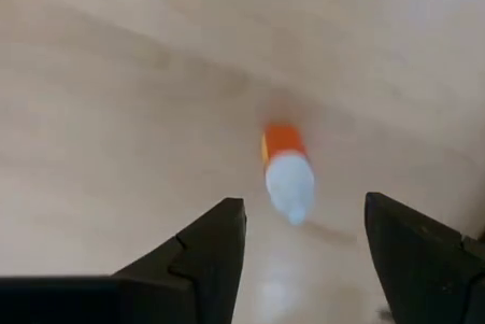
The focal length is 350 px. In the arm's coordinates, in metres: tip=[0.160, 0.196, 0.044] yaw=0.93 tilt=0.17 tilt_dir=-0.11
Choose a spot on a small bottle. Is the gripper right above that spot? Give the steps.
Small bottle: at (288, 171)
Where the gripper would land: (299, 175)
Offset right in the picture ≈ -0.003 m
Offset up in the picture ≈ 0.001 m
Picture right, in the arm's axes = (cos(yaw), sin(yaw)) = (cos(0.93), sin(0.93)) = (0.598, 0.802)
Picture up, in the arm's axes = (-sin(yaw), cos(yaw)) = (-0.802, 0.598)
Move = offset right * picture right + offset up * picture up = -0.003 * (0.598, 0.802) + 0.001 * (-0.802, 0.598) = (-0.003, -0.002) m
Goal = tip + move = (0.160, 0.196) + (-0.003, -0.002) = (0.157, 0.194) m
Length of the move = sqrt((-0.003)^2 + (-0.002)^2) = 0.004 m
Lined up (within 0.02 m)? 0.004 < 0.02, so yes
